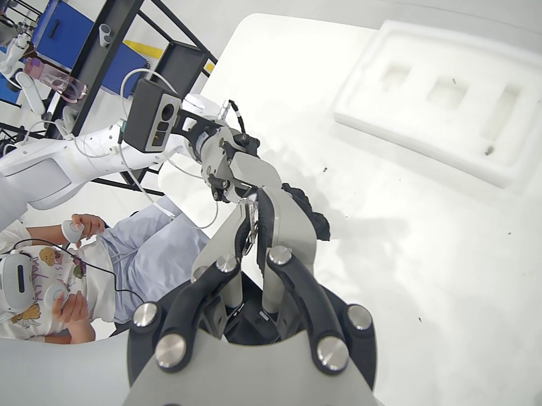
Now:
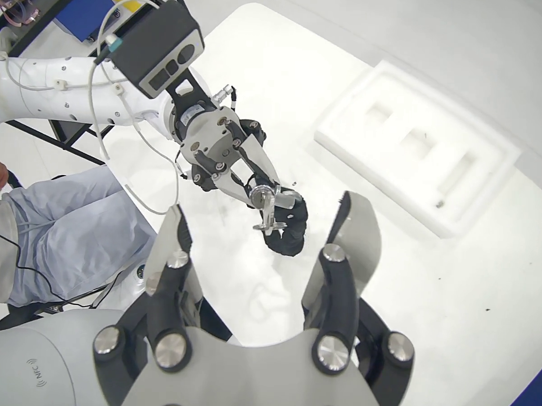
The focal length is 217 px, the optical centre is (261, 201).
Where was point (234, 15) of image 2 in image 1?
[237, 33]
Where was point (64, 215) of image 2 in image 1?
[143, 243]
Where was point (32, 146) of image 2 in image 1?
[110, 195]
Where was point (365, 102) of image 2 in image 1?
[379, 68]
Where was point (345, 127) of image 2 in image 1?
[363, 100]
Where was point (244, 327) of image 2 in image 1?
hidden
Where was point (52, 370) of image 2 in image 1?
hidden
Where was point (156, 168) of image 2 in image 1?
[203, 187]
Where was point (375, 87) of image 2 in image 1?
[386, 49]
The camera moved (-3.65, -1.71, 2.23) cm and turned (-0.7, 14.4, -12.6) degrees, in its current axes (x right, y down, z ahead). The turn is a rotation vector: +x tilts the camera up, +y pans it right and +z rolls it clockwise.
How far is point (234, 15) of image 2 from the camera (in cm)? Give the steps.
In image 1: (237, 33)
Lens distortion: too large to triangulate
Estimated depth ≈ 56.9 cm
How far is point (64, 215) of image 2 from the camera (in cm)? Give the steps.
In image 1: (143, 243)
Lens distortion: too large to triangulate
Estimated depth ≈ 61.8 cm
